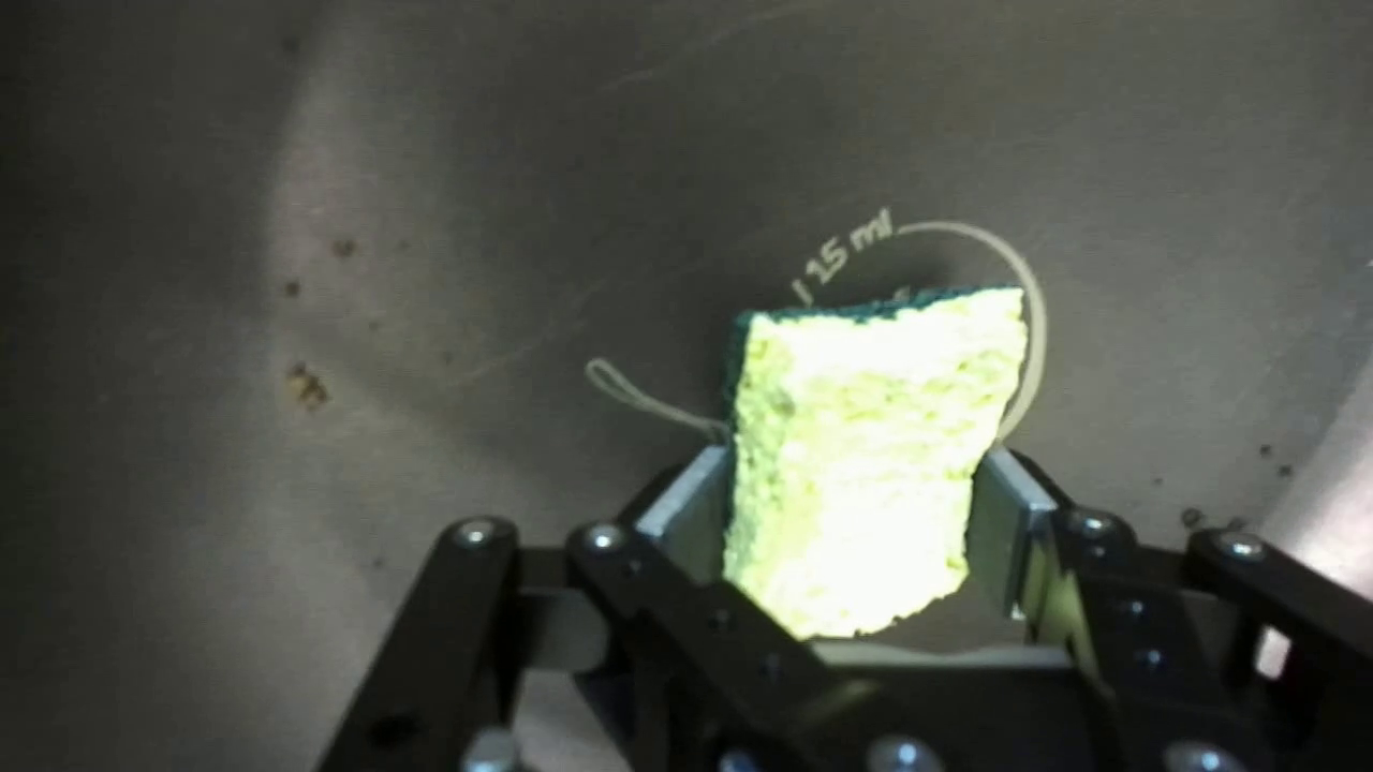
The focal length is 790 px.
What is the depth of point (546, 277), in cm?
13.9
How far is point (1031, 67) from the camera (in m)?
0.139
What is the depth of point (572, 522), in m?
0.160
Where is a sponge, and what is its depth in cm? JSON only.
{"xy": [883, 369], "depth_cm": 13.3}
